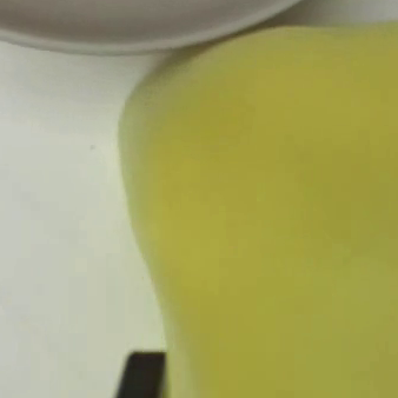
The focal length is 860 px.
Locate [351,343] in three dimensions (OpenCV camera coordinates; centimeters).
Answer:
(4.5, 4.3, 25.0)

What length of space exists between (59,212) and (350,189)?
0.110m

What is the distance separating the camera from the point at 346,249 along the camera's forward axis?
9.66 inches

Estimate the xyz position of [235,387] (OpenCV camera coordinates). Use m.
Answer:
(0.011, 0.056, 0.251)

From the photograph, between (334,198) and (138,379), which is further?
(334,198)

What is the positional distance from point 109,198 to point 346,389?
0.108 m

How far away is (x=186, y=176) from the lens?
0.769 ft

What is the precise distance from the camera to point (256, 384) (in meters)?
0.250

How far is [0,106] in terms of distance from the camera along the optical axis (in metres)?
0.294

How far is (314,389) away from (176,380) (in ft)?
0.147

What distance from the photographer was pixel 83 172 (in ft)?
0.991

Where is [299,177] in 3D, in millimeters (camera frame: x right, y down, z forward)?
(28, -6, 239)

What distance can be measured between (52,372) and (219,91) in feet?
0.442

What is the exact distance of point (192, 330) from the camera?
24.9 cm

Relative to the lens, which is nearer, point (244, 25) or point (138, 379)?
point (138, 379)

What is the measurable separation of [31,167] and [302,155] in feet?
0.343

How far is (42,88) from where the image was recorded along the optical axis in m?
0.295

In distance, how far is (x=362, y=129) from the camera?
0.240 meters

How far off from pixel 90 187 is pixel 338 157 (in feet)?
0.327

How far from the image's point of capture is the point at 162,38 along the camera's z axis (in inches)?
9.85
